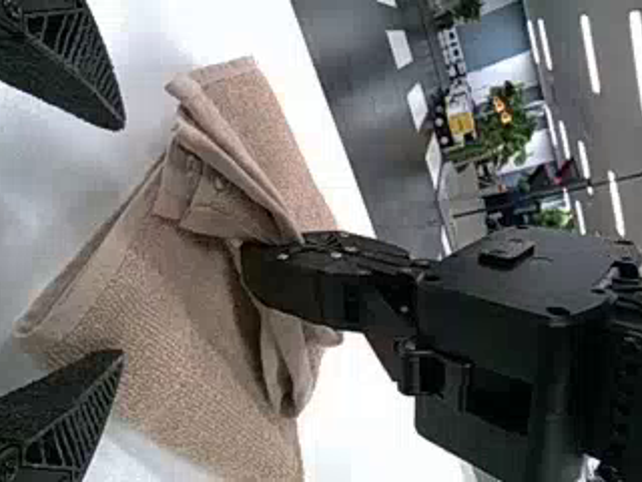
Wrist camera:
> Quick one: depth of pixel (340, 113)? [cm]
Approximately 334.4 centimeters
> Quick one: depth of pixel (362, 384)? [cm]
Approximately 45.4 centimeters
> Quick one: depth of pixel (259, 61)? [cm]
Approximately 39.8 centimeters
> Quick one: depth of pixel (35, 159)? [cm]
Approximately 18.2 centimeters
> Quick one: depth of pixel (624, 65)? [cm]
Approximately 565.1 centimeters
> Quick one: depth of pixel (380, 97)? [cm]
Approximately 468.9 centimeters
